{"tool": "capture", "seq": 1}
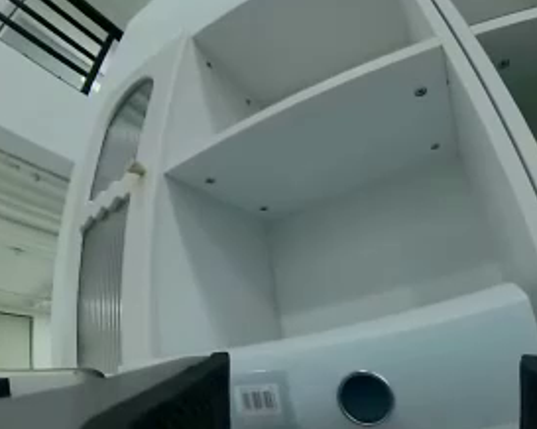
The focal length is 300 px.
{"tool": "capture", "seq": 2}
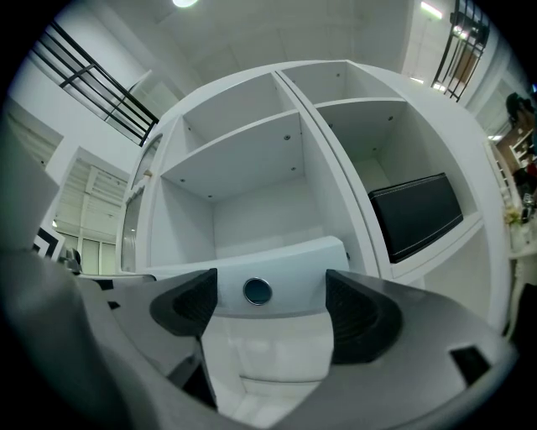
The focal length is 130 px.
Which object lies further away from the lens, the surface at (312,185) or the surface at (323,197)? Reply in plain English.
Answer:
The surface at (312,185).
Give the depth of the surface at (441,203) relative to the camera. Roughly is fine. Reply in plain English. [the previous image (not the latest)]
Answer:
I'd estimate 41 cm.
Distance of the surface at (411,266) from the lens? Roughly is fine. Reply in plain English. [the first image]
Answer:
41 cm from the camera.
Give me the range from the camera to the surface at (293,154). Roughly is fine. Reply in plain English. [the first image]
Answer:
The camera is 41 cm from the surface at (293,154).
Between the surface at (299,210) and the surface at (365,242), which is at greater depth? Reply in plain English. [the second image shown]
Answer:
The surface at (299,210), I'd say.
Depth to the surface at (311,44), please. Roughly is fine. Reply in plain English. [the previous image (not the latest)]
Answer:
It's roughly 58 cm from the lens.
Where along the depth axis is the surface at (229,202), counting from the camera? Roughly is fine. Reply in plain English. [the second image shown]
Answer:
Depth: 49 cm.
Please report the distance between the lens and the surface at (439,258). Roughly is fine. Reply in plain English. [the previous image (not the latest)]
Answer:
It's roughly 39 cm from the lens.
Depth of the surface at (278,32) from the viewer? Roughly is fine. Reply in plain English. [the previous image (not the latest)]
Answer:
About 56 cm.
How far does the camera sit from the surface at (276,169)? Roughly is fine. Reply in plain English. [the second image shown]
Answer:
The depth is 38 cm.
